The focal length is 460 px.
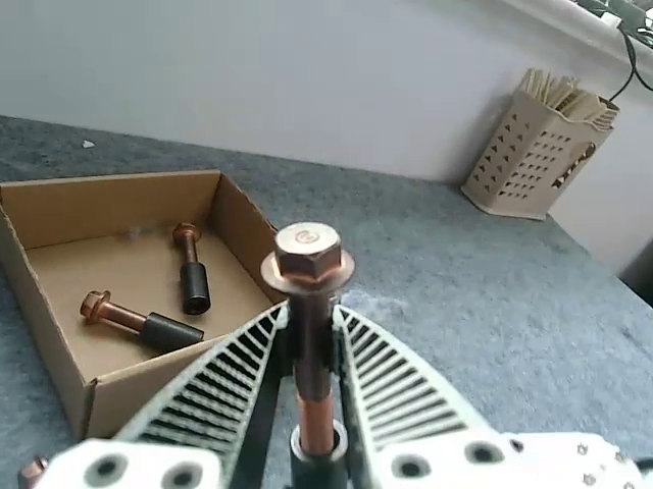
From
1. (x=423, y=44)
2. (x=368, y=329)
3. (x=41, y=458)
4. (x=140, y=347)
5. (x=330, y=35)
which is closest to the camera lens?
(x=368, y=329)

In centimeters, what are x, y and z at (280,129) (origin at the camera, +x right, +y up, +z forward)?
(-5.2, 13.0, 51.8)

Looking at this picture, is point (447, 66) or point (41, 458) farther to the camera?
point (447, 66)

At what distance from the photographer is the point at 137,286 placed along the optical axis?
30.9 centimetres

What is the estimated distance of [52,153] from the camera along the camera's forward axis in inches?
15.47

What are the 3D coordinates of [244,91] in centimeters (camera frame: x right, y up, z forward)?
(-8.4, 15.9, 47.4)

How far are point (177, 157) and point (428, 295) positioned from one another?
28.1 cm

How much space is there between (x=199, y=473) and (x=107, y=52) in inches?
16.83

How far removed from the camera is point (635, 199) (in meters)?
0.860

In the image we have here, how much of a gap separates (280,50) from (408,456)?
0.452 m

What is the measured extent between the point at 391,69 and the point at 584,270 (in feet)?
1.199

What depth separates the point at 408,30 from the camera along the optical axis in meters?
0.496

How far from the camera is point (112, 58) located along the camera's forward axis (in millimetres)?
409

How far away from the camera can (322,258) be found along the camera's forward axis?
10.2 centimetres

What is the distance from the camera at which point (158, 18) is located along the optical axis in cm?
40.2

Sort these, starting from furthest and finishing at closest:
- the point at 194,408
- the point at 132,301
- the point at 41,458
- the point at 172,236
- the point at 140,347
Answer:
the point at 172,236, the point at 132,301, the point at 140,347, the point at 41,458, the point at 194,408

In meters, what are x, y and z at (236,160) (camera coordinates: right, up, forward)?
(-0.097, 0.092, 0.499)

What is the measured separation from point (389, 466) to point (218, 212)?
328mm

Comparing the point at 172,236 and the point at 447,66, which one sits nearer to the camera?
the point at 172,236

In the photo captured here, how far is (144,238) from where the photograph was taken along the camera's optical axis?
34.6 centimetres

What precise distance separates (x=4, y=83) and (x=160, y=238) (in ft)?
0.660

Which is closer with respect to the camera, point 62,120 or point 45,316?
point 45,316

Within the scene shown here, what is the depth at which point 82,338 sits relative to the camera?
264mm
